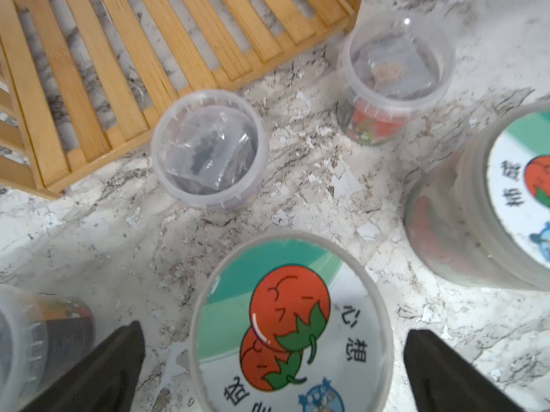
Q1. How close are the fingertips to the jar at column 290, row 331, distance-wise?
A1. 1.3 centimetres

